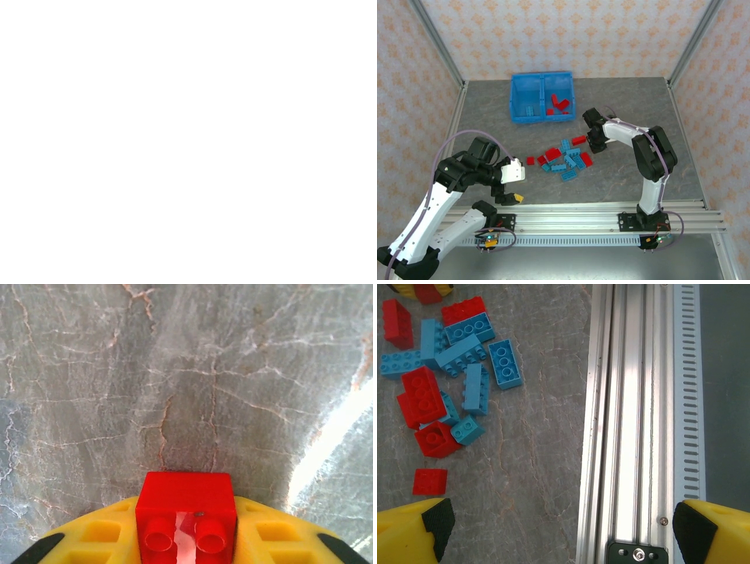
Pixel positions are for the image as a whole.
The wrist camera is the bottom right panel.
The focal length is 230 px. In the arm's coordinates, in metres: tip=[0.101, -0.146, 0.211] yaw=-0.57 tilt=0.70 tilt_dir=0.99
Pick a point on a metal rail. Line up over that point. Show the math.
Metal rail: at (633, 400)
Spot straight below the gripper: (564, 491)
Error right in the picture ~ 0.099 m
Error up in the picture ~ 0.120 m
Picture right, in the arm's axes = (cos(yaw), sin(yaw)) = (cos(-0.57), sin(-0.57)) = (0.842, -0.540)
Picture up, in the arm's axes = (-sin(yaw), cos(yaw)) = (0.540, 0.842)
Move = error right * picture right + error up * picture up = 0.099 * (0.842, -0.540) + 0.120 * (0.540, 0.842) = (0.148, 0.048) m
New position = tip + move = (0.101, -0.146) + (0.148, 0.048) = (0.249, -0.098) m
Length of the move = sqrt(0.148**2 + 0.048**2) = 0.156 m
Lined up before the move (within 0.02 m)? 0.156 >= 0.02, so no
